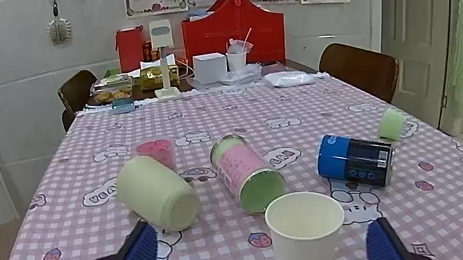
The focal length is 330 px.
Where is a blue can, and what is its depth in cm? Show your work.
Location: (342, 157)
Edge pixels: (318, 155), (391, 166)
Apparent span = √((391 - 318)² + (166 - 155)²) = 74 px
Real span ≈ 11.0 cm
Distance from the camera = focal length · real span / apparent span = 330 · 11.0 / 74 = 49.1 cm
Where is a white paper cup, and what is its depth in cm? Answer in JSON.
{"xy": [304, 223], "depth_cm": 33.1}
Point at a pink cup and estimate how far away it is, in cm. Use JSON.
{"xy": [163, 150], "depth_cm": 49.0}
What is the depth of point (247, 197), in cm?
42.2
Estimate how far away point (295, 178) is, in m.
0.522
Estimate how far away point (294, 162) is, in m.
0.573
